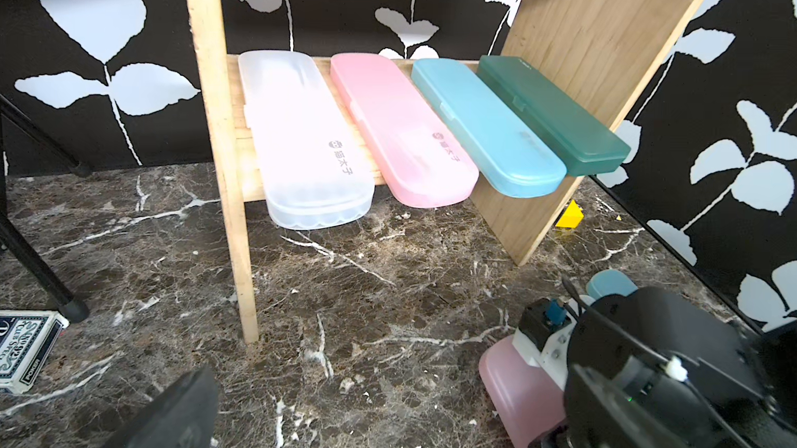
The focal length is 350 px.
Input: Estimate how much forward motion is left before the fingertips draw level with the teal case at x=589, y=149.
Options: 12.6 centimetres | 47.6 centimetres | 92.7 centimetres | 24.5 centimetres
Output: 24.5 centimetres
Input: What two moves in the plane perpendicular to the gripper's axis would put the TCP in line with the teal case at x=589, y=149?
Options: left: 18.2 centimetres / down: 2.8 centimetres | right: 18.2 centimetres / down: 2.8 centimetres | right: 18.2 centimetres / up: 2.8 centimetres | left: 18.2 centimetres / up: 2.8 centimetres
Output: right: 18.2 centimetres / down: 2.8 centimetres
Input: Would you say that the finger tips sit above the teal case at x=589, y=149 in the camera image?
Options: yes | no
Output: no
